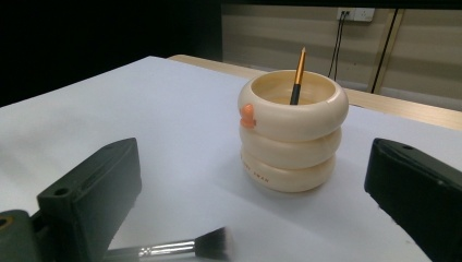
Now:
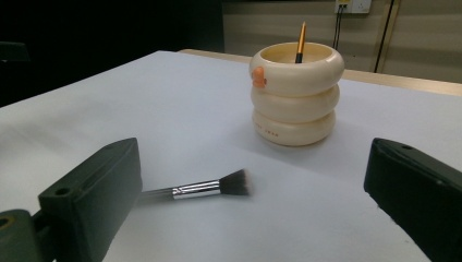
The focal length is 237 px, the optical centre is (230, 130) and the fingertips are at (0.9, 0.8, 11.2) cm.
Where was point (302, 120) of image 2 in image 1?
[296, 167]
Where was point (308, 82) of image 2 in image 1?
[305, 126]
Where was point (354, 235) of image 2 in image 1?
out of view
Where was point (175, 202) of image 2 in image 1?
out of view
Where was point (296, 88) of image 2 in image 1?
[291, 133]
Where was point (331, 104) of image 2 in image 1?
[331, 148]
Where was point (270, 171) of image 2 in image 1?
[257, 226]
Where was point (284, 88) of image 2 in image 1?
[277, 132]
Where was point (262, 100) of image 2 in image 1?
[251, 140]
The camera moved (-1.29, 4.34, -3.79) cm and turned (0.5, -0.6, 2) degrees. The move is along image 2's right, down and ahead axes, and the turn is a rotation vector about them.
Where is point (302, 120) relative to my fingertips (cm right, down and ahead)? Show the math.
Match in image 1: (296, 167)
Lens distortion: small
With the camera's turn undone = (296, 167) rotated by (-0.5, 0.6, -2) degrees = (300, 167)
Parallax in y = 167 − 120 = 47 px
Pixels from centre = 167 − 130 = 37 px
Depth = (focal length × move down − pixels from centre × move ahead) ÷ parallax = (237 × 4.34 − 37 × (-3.79)) ÷ 47 = (1028.58 − (-140.23)) ÷ 47 = 1168.81 ÷ 47 = 24.9 cm
Right of the camera = (x − centre x) × depth ÷ focal length = (302 − 230) × 24.9 ÷ 237 = 7.6 cm
Down from the camera = (y − centre y) × depth ÷ focal length = (120 − 130) × 24.9 ÷ 237 = -1.1 cm
From the fingertips = (right, down, depth) − fingertips = (7.6, -1.1, 24.9) − (0.9, 0.8, 11.2) = (6.7, -1.9, 13.7) cm
Would closing now pinch that exact spot? no
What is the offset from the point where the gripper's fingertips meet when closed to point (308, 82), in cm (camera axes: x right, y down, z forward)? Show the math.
Match in image 1: (305, 126)
Lens distortion: small
With the camera's turn undone = (305, 126) rotated by (-0.5, 0.6, -2) degrees = (308, 125)
Parallax in y = 125 − 82 = 43 px
Pixels from centre = 125 − 130 = -5 px
Depth = (focal length × move down − pixels from centre × move ahead) ÷ parallax = (237 × 4.34 − (-5) × (-3.79)) ÷ 43 = (1028.58 − 18.95) ÷ 43 = 1009.63 ÷ 43 = 23.5 cm
Right of the camera = (x − centre x) × depth ÷ focal length = (308 − 230) × 23.5 ÷ 237 = 7.7 cm
Down from the camera = (y − centre y) × depth ÷ focal length = (82 − 130) × 23.5 ÷ 237 = -4.8 cm
From the fingertips = (right, down, depth) − fingertips = (7.7, -4.8, 23.5) − (0.9, 0.8, 11.2) = (6.8, -5.6, 12.3) cm
Would closing now pinch that exact spot? no
